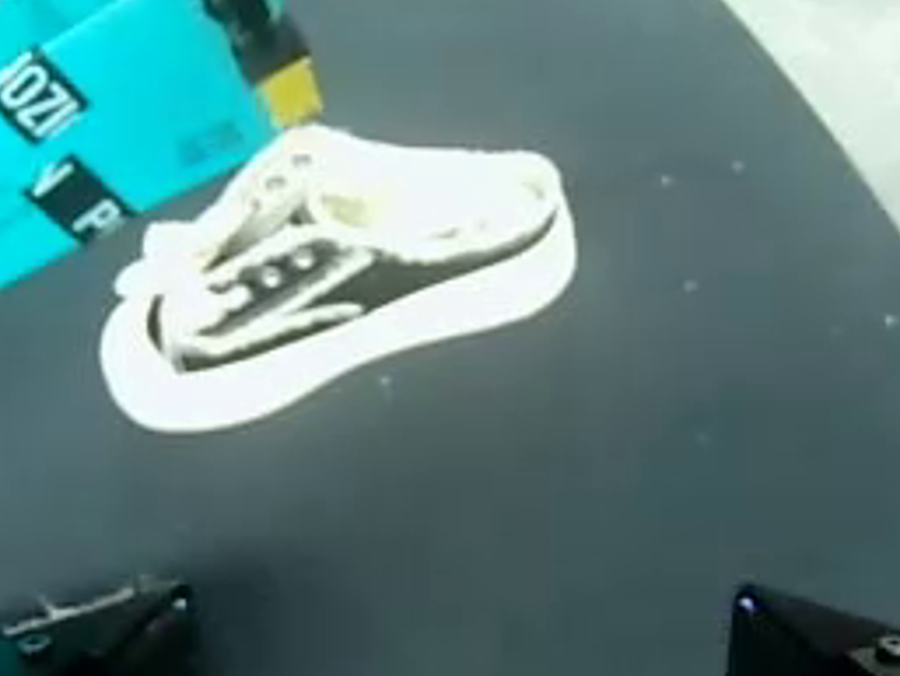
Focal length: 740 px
Input: Which is nearer to the camera, would you say: the shoebox located at (92, 96) or the shoe located at (348, 250)?
Output: the shoe
Input: What's the shoe located at (348, 250)'s width in inches? Round it.
Output: 5 inches
